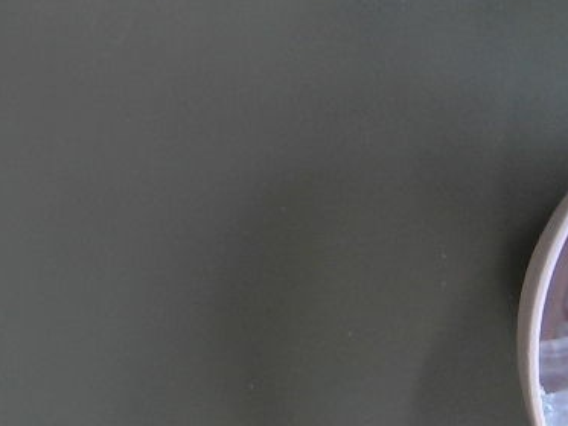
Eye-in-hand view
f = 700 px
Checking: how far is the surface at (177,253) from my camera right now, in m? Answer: I'd estimate 0.34 m.
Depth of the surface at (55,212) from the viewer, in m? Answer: About 0.34 m from the camera.
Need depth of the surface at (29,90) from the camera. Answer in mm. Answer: Roughly 345 mm.
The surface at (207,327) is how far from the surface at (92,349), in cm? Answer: Estimated: 6 cm.
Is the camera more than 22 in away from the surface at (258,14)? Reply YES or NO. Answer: NO
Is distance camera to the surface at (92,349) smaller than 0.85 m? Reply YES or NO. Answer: YES
